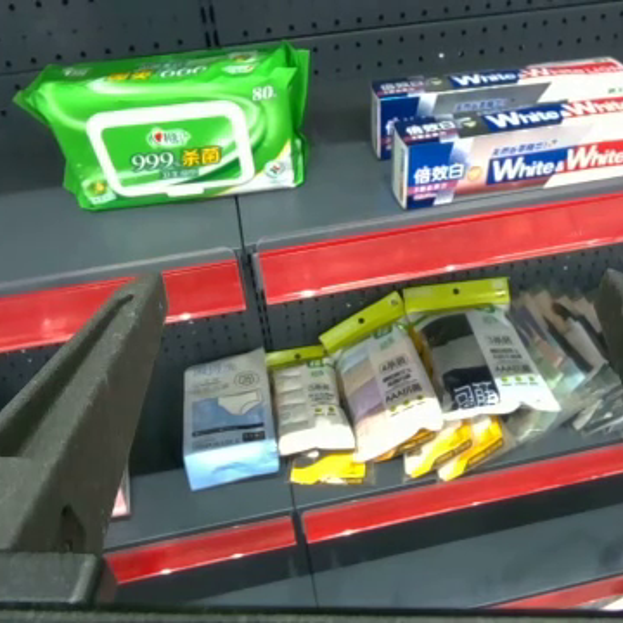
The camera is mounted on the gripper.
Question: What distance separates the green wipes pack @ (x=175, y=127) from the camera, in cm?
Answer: I'd say 42.1 cm.

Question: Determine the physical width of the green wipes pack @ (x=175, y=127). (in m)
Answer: 0.109 m wide.

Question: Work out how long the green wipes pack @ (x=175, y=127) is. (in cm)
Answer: My estimate is 18.2 cm.

